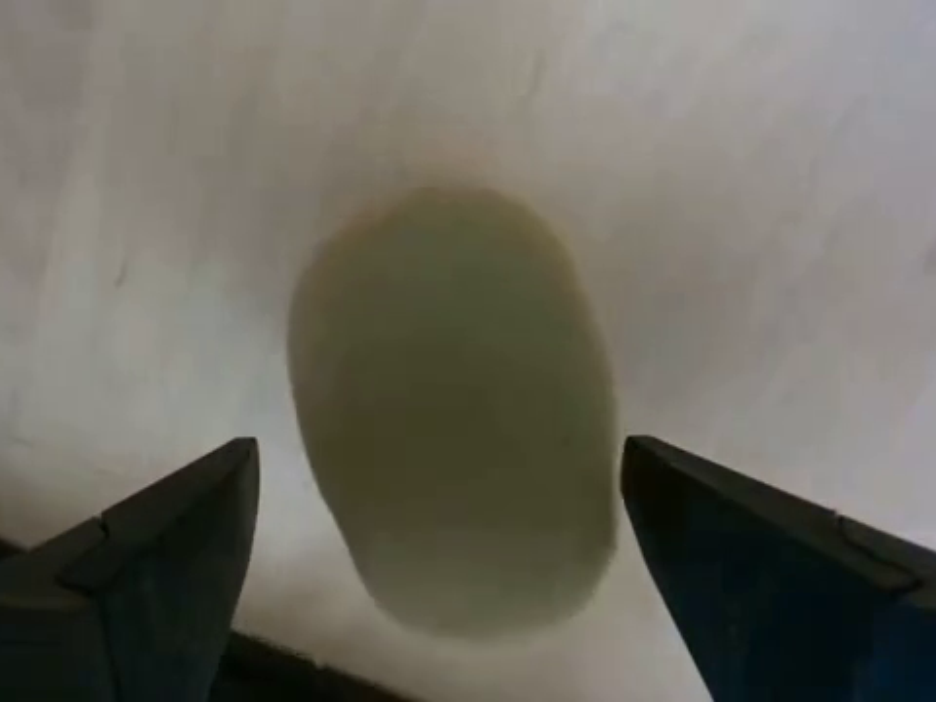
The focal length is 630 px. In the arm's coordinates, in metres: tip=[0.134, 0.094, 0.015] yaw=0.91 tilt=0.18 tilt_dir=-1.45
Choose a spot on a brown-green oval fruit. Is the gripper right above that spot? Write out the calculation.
Brown-green oval fruit: pixel (449, 369)
Going straight down, the gripper lands at: (439, 448)
Error right in the picture ≈ 0.001 m
Error up in the picture ≈ 0.011 m
Picture right, in the arm's axes = (cos(yaw), sin(yaw)) = (cos(0.91), sin(0.91)) = (0.614, 0.790)
Picture up, in the arm's axes = (-sin(yaw), cos(yaw)) = (-0.790, 0.614)
Move = error right * picture right + error up * picture up = 0.001 * (0.614, 0.790) + 0.011 * (-0.790, 0.614) = (-0.008, 0.008) m
New position = tip + move = (0.134, 0.094) + (-0.008, 0.008) = (0.126, 0.102) m
Distance to move = sqrt((-0.008)^2 + 0.008^2) = 0.011 m
Lined up (within 0.02 m)? 0.011 < 0.02, so yes
